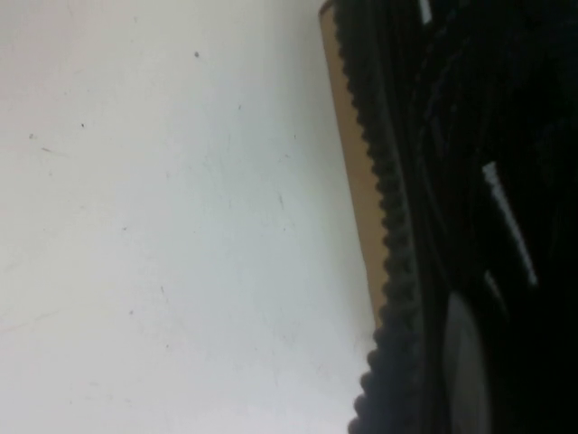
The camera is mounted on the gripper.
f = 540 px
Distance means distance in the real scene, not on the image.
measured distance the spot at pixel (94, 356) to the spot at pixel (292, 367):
13.8 centimeters
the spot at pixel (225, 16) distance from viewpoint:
41.1 centimeters
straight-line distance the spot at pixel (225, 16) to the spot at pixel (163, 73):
7.0 centimeters
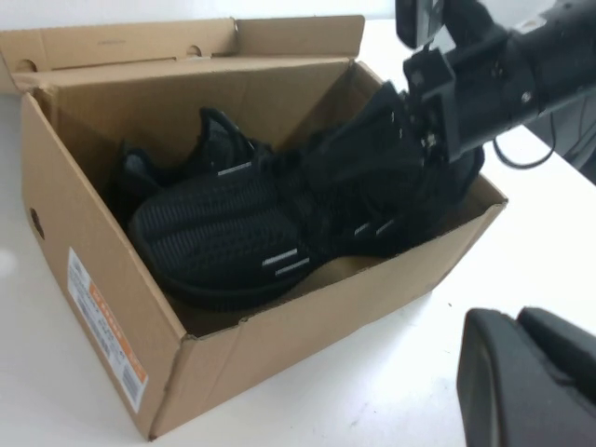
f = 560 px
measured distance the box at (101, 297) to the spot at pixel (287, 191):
14.4 centimeters
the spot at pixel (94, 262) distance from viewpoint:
35.2 centimeters
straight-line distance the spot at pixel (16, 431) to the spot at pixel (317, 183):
24.4 centimeters
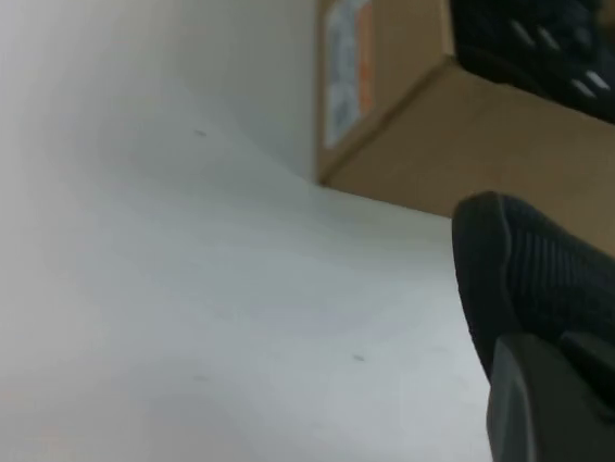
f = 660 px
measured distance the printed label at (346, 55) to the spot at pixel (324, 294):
14.4 centimeters
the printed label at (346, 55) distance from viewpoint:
40.0 centimeters
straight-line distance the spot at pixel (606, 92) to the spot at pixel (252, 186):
29.4 centimeters
